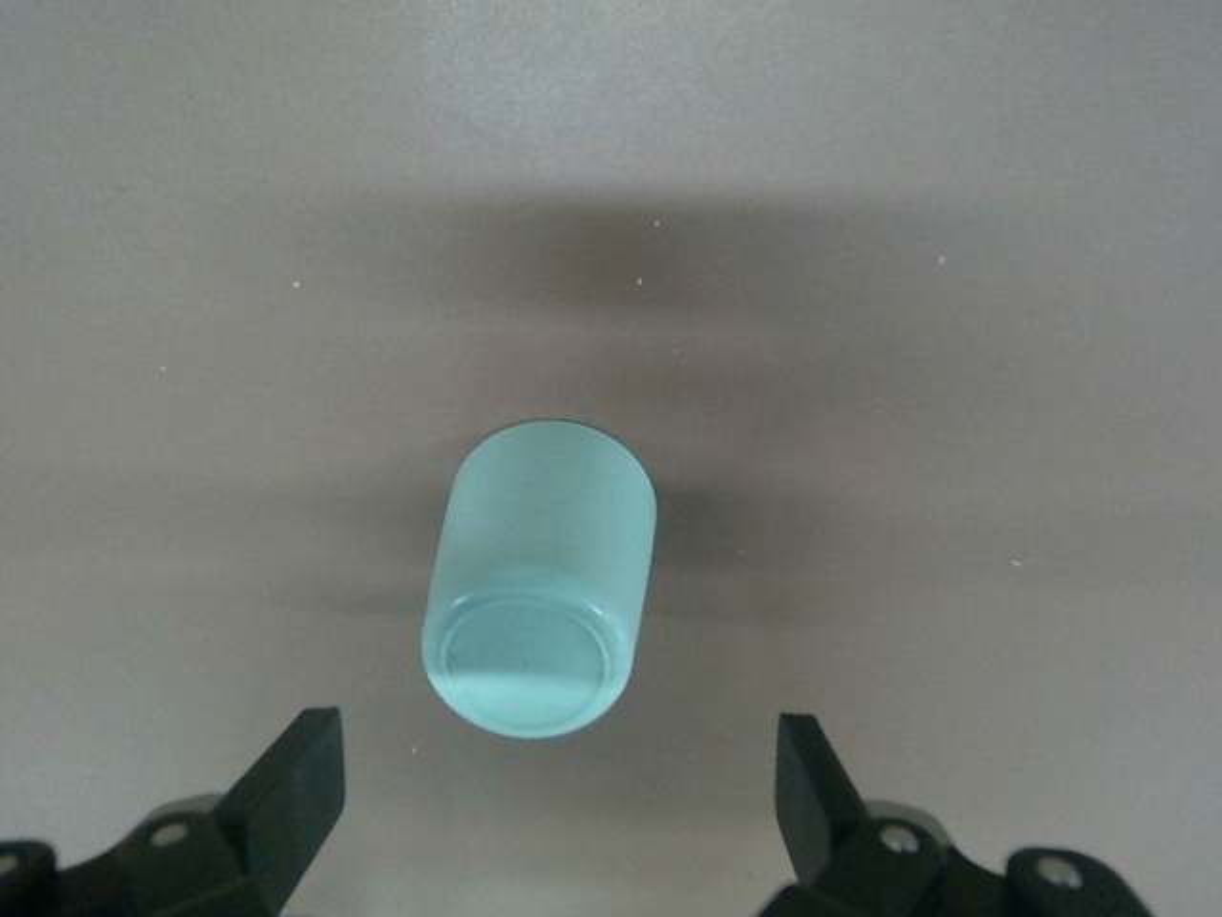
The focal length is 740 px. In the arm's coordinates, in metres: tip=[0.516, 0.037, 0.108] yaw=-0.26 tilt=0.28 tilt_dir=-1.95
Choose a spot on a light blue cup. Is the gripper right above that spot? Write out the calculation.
Light blue cup: at (537, 597)
Spot straight below the gripper: (576, 647)
Error right in the picture ~ -0.009 m
Error up in the picture ~ 0.015 m
Picture right, in the arm's axes = (cos(yaw), sin(yaw)) = (cos(-0.26), sin(-0.26)) = (0.966, -0.257)
Picture up, in the arm's axes = (-sin(yaw), cos(yaw)) = (0.257, 0.966)
Move = error right * picture right + error up * picture up = -0.009 * (0.966, -0.257) + 0.015 * (0.257, 0.966) = (-0.005, 0.017) m
New position = tip + move = (0.516, 0.037) + (-0.005, 0.017) = (0.511, 0.054) m
Distance to move = sqrt((-0.005)**2 + 0.017**2) = 0.018 m
Lined up (within 0.02 m)? 0.018 < 0.02, so yes
